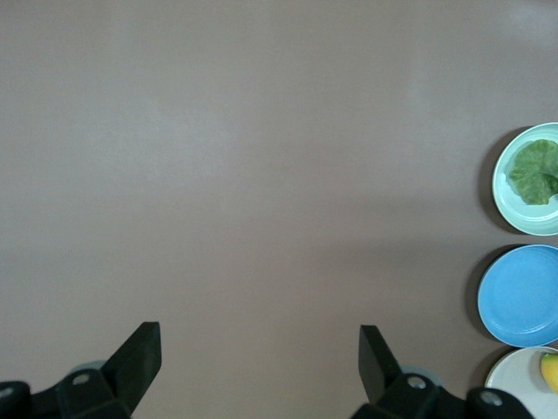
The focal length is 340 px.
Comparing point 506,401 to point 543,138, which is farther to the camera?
point 543,138

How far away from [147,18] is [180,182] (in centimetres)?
28.3

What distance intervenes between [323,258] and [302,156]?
0.189 metres

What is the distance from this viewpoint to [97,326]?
24.90 inches

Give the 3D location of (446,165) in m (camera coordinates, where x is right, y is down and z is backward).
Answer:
(0.297, -0.086, -0.605)

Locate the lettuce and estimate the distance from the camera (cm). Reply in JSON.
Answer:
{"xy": [534, 171], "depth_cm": 59.6}

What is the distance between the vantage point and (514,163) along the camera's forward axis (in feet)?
1.953

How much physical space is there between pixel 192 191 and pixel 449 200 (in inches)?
18.35

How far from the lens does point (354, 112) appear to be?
592 mm

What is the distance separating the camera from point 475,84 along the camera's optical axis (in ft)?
1.931

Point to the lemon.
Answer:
[549,371]

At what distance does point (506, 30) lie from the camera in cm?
57.8

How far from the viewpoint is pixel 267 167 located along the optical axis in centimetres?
60.2

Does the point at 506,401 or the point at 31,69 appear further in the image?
the point at 31,69

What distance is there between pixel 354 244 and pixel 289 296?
0.505 ft

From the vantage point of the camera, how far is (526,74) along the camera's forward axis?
587 mm

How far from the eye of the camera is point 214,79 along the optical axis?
584 mm

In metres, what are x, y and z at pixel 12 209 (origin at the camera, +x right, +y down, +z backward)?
(-0.487, -0.006, -0.606)
